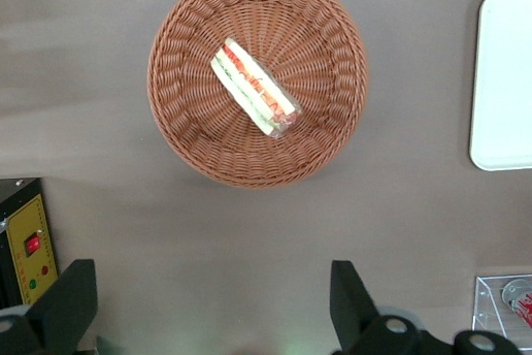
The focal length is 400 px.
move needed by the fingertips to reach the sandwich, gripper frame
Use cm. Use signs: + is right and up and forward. (2.6, 5.7, 34.0)
